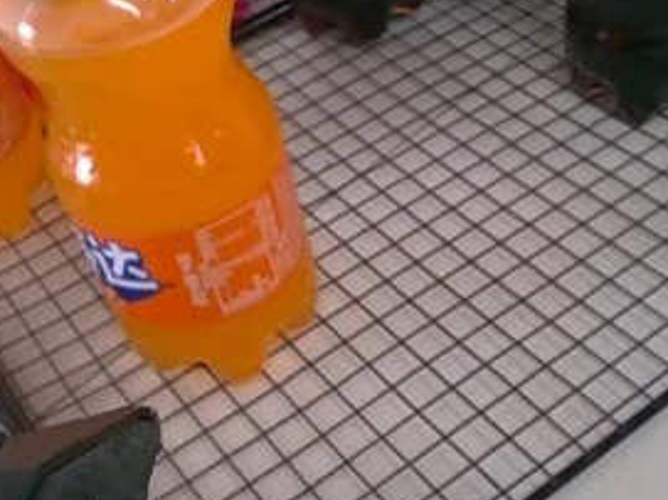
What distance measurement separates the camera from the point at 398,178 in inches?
13.78

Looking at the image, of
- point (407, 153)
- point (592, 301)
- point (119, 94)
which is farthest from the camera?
point (407, 153)

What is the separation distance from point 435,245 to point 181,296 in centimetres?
9.4

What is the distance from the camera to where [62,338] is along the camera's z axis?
12.64 inches

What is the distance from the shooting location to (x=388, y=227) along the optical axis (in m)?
0.331

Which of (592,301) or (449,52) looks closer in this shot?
(592,301)

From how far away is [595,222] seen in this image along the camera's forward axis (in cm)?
31.4

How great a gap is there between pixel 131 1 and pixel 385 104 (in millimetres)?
175

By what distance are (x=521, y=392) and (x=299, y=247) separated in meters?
0.076

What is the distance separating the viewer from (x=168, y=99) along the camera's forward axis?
0.758ft

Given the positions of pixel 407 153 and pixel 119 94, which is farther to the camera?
pixel 407 153

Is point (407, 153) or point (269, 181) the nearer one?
point (269, 181)

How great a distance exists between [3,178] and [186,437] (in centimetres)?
12.4

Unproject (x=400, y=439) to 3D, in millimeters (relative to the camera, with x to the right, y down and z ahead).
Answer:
(19, 53, 267)

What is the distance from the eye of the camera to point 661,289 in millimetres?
288

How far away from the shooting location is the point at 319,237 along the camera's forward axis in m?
0.335

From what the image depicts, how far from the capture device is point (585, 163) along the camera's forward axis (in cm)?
33.7

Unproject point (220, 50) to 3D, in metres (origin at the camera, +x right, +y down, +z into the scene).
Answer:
(-0.027, -0.047, 0.238)

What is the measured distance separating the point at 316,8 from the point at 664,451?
0.240 m

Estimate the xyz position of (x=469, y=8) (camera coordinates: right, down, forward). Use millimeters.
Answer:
(58, -102, 422)

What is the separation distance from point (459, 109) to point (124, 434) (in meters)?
0.293

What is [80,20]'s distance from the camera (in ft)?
0.718

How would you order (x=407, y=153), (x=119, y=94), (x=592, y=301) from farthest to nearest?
(x=407, y=153), (x=592, y=301), (x=119, y=94)
